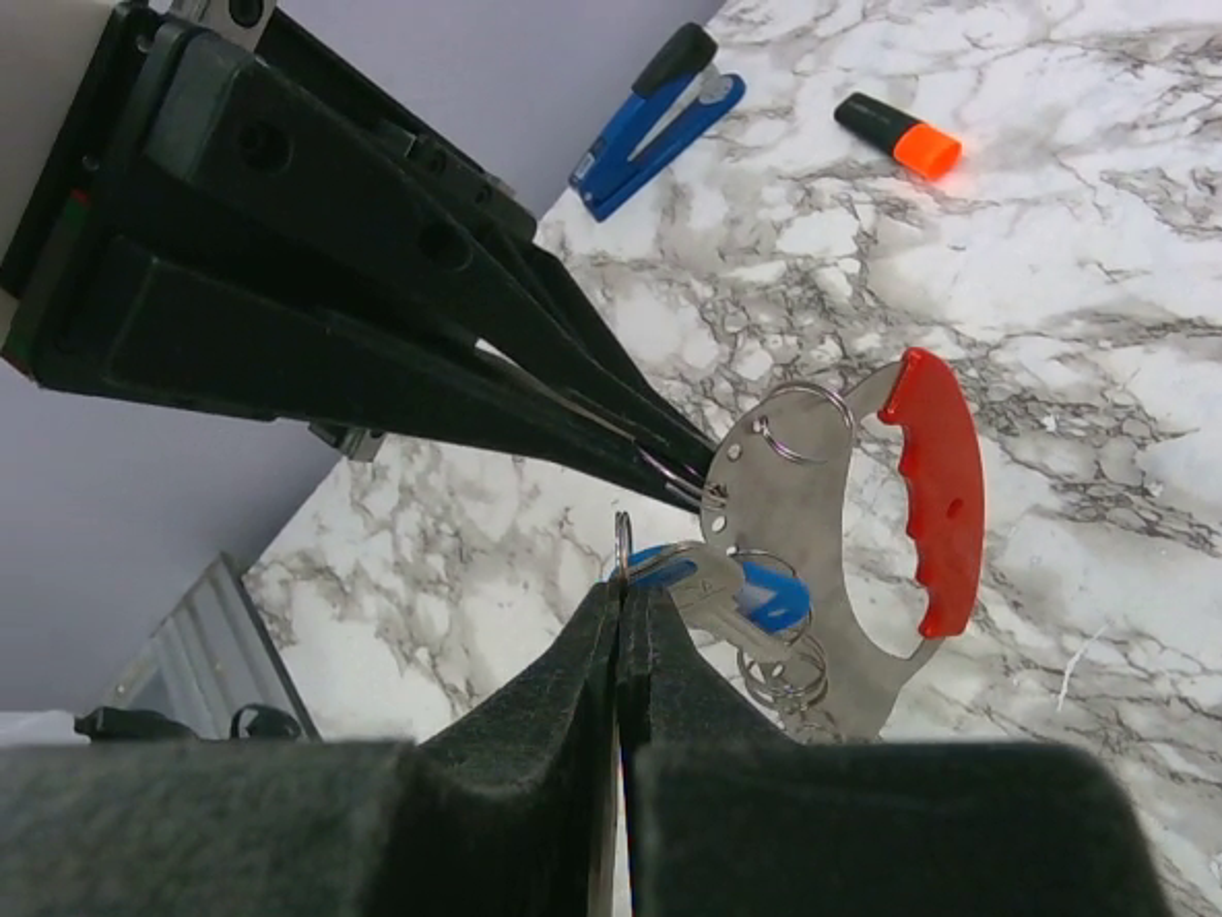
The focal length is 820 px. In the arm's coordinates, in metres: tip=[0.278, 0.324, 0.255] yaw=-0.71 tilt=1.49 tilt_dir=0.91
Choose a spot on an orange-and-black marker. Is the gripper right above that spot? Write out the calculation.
Orange-and-black marker: pixel (923, 149)
Where the gripper would land: (935, 834)
Error right in the picture ≈ 0.073 m
Error up in the picture ≈ 0.365 m
Picture right, in the arm's axes = (cos(yaw), sin(yaw)) = (cos(-0.71), sin(-0.71)) = (0.758, -0.652)
Picture up, in the arm's axes = (-sin(yaw), cos(yaw)) = (0.652, 0.758)
Move = error right · picture right + error up · picture up = 0.073 · (0.758, -0.652) + 0.365 · (0.652, 0.758) = (0.293, 0.229) m
Target = tip + move = (0.278, 0.324) + (0.293, 0.229) = (0.571, 0.553) m
Length of the move = √(0.293² + 0.229²) = 0.372 m
Lined up (within 0.02 m)? 0.372 ≥ 0.02, so no
